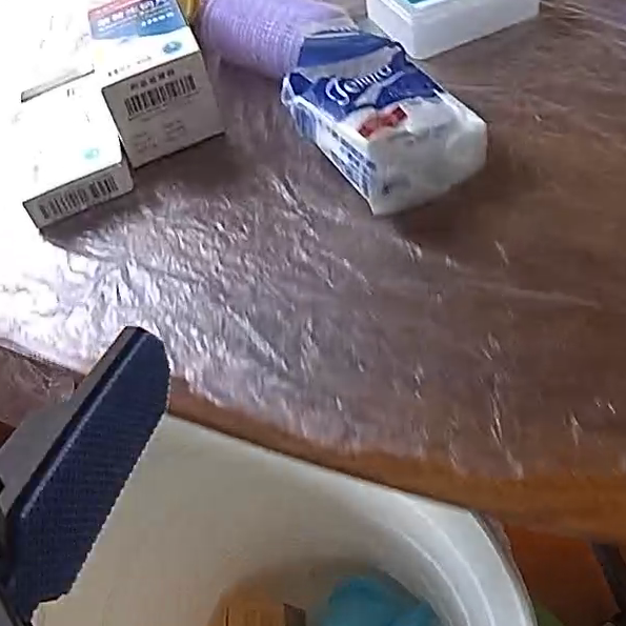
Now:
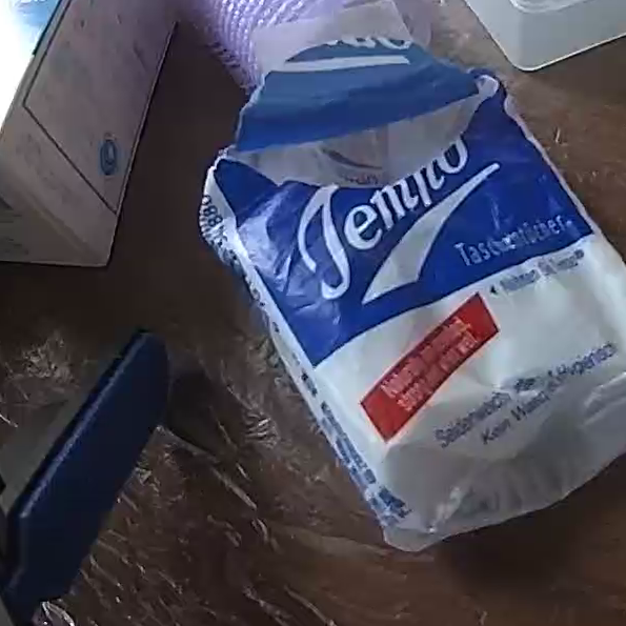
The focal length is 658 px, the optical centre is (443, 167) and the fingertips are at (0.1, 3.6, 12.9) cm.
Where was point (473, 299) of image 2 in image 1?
[396, 107]
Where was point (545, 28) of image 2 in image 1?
[424, 33]
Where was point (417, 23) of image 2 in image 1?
[364, 30]
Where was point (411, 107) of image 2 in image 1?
[365, 51]
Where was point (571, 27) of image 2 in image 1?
[438, 33]
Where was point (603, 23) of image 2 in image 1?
[455, 32]
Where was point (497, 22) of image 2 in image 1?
[403, 36]
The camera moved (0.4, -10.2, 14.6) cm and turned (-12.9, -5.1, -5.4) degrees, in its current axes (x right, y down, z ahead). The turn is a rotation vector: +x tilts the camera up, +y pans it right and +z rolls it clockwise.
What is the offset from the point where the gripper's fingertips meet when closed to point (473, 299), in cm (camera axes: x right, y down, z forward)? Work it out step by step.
Same point in image 1: (396, 107)
Lens distortion: small
Corrected for the turn = (396, 107) rotated by (12.9, 5.1, 5.4) degrees = (467, -49)
Parallax in y = -49 - 299 = -348 px
Pixels from centre = -49 - 167 = -216 px
Depth = (focal length * move down - pixels from centre * move ahead) / parallax = (658 * (-10.2) - (-216) * 14.6) / (-348) = (-6711.6 - (-3153.6)) / (-348) = -3558 / (-348) = 10.2 cm
Right of the camera = (x - centre x) * depth / focal length = (473 - 443) * 10.2 / 658 = 0.5 cm
Down from the camera = (y - centre y) * depth / focal length = (299 - 167) * 10.2 / 658 = 2.0 cm
Offset = (right, down, depth) - fingertips = (0.5, 2.0, 10.2) - (0.1, 3.6, 12.9) = (0.4, -1.6, -2.7) cm
Would the fingertips close on that exact spot? no
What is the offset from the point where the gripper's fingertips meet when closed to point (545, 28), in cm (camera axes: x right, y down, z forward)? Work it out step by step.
Same point in image 1: (424, 33)
Lens distortion: small
Corrected for the turn = (424, 33) rotated by (12.9, 5.1, 5.4) degrees = (505, -130)
Parallax in y = -130 - 28 = -158 px
Pixels from centre = -130 - 167 = -297 px
Depth = (focal length * move down - pixels from centre * move ahead) / parallax = (658 * (-10.2) - (-297) * 14.6) / (-158) = (-6711.6 - (-4336.2)) / (-158) = -2375.4 / (-158) = 15.0 cm
Right of the camera = (x - centre x) * depth / focal length = (545 - 443) * 15.0 / 658 = 2.3 cm
Down from the camera = (y - centre y) * depth / focal length = (28 - 167) * 15.0 / 658 = -3.2 cm
Offset = (right, down, depth) - fingertips = (2.3, -3.2, 15.0) - (0.1, 3.6, 12.9) = (2.2, -6.8, 2.1) cm
Would the fingertips close on that exact spot? no
